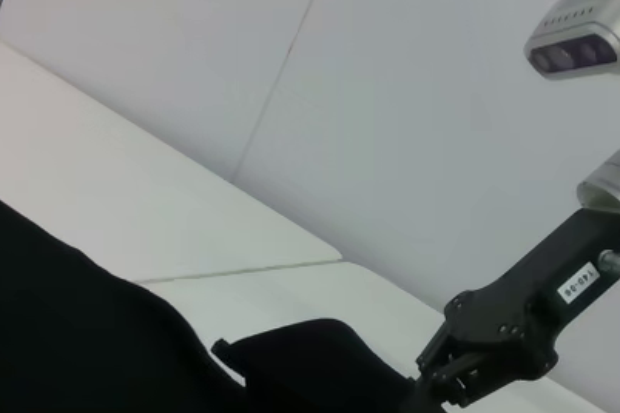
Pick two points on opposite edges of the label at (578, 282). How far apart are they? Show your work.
True span ~ 2.3 cm
Endpoints: (561, 297), (595, 268)
Span in the image = sqrt((595 - 561)**2 + (297 - 268)**2) = 45 px
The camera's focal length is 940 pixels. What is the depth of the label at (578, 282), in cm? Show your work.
Depth = focal length * true span / span in the image = 940 * 2.3 / 45 = 48.0 cm
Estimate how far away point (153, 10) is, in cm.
104.8
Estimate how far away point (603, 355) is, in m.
0.873
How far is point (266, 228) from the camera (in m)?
0.924
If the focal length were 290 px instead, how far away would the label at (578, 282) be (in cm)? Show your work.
Depth = focal length * true span / span in the image = 290 * 2.3 / 45 = 14.8 cm
